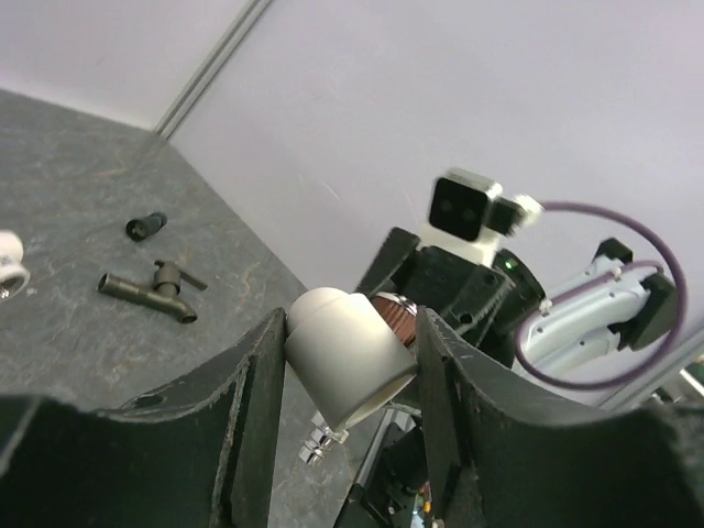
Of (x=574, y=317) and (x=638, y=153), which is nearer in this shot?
(x=574, y=317)

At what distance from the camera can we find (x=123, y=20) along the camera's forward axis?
680 mm

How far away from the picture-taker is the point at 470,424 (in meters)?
0.077

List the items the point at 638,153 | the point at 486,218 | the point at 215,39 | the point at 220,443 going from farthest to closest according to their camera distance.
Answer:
the point at 215,39
the point at 638,153
the point at 486,218
the point at 220,443

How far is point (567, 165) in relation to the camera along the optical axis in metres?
0.755

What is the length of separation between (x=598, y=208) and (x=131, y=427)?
83.8 cm

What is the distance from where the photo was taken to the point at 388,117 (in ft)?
2.698

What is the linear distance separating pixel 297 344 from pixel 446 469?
57mm

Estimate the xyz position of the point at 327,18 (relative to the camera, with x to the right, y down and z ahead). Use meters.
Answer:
(-0.061, -0.480, 0.831)

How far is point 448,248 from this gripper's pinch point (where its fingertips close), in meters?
0.175

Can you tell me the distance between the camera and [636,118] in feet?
2.359

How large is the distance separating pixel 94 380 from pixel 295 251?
1.807 feet

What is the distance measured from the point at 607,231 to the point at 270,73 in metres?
0.710

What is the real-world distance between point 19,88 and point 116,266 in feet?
1.194

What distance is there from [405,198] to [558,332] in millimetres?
456

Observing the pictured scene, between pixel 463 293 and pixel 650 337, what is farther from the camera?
pixel 650 337

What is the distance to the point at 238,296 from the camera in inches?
24.97

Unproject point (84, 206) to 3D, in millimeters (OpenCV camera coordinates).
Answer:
(-337, -73, 525)

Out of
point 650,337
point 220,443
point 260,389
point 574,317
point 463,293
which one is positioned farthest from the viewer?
point 650,337

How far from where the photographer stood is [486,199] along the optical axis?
286 mm

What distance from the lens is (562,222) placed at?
0.767 meters

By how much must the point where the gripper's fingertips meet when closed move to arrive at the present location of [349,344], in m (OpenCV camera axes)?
(-0.001, 0.005, -0.021)

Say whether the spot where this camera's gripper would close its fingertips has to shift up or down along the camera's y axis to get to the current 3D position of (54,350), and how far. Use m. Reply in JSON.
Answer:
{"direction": "down", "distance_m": 0.052}

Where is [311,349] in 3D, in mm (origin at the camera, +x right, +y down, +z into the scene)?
(-14, 25, 130)

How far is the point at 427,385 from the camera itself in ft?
0.392

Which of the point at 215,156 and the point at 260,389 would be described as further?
the point at 215,156

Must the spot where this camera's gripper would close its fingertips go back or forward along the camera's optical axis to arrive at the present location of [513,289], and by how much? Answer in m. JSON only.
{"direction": "forward", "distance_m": 0.197}
